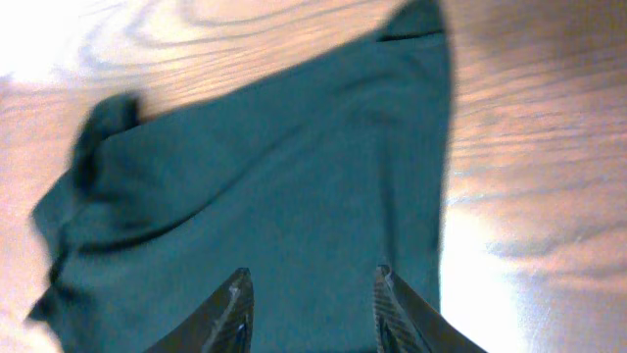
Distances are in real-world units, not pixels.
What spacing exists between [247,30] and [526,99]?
22.5 cm

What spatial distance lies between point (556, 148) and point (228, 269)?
28.6 cm

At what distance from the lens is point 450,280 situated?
0.706ft

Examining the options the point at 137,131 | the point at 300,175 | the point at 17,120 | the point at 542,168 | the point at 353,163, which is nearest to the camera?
the point at 542,168

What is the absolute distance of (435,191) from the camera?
0.216 meters

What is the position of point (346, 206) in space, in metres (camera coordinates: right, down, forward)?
(0.028, 0.024, 0.249)

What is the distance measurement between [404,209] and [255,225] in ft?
0.457

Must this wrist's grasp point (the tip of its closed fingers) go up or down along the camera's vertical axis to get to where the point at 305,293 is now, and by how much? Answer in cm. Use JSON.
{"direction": "down", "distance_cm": 6.8}

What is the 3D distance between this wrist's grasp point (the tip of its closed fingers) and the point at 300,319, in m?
0.207

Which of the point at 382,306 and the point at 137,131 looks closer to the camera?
the point at 382,306

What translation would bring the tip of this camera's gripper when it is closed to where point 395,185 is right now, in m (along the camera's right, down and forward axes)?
(0.061, -0.027, 0.134)

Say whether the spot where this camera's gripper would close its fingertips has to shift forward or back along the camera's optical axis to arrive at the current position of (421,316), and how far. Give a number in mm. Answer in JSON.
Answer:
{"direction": "back", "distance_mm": 30}

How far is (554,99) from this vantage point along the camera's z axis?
17.9 cm

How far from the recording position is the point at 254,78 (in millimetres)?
284

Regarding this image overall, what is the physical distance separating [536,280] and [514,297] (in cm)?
1.7

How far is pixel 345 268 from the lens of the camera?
10.01 inches

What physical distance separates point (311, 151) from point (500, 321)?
0.176 m

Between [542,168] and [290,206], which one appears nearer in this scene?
[542,168]

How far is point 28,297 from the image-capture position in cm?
58.2

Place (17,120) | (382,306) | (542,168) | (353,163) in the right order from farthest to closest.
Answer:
(17,120) > (353,163) > (542,168) > (382,306)

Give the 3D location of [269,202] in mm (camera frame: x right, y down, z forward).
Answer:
(-37, 25, 286)

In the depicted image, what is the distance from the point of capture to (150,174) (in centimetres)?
36.5

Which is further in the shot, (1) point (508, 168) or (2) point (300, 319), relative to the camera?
(2) point (300, 319)

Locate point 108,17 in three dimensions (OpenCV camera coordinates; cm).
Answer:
(-24.9, -19.5, 38.8)

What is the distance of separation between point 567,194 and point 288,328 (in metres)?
0.236

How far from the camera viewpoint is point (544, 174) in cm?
18.4

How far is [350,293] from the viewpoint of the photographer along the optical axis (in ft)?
0.833
